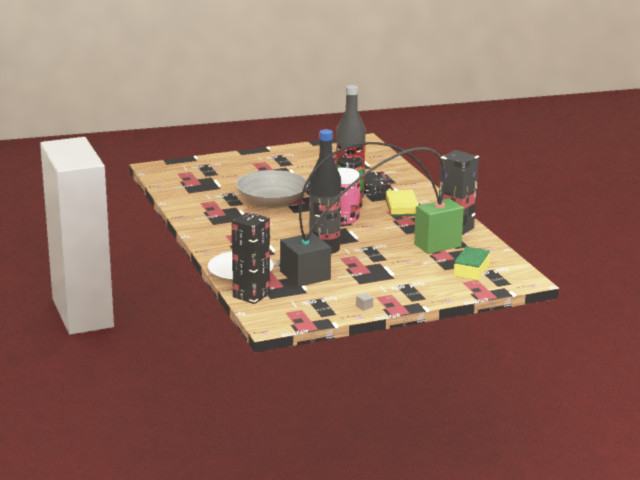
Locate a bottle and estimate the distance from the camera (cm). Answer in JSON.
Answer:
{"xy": [325, 195], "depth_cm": 328.6}

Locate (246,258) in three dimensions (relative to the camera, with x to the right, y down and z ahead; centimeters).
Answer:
(-16.3, 4.1, 307.4)

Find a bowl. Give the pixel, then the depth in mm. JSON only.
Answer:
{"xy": [271, 187], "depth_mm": 3697}

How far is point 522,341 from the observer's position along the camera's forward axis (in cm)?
471.4

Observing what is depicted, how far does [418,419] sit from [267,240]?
1356 mm

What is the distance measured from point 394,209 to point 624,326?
1.580 meters

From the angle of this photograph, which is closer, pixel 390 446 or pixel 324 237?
pixel 324 237

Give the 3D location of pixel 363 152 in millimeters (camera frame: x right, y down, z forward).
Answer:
(113, -228, 3616)

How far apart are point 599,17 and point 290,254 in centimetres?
420.5

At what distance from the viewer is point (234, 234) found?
3069mm

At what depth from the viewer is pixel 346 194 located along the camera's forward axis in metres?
3.474

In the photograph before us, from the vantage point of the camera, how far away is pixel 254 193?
366.8 centimetres

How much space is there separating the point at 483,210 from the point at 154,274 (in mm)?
1431

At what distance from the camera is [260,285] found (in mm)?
3111

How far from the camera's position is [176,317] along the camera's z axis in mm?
4846

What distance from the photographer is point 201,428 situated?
419.9 centimetres

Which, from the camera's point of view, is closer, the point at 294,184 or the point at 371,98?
the point at 294,184

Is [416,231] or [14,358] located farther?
[14,358]

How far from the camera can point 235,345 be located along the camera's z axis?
15.315ft
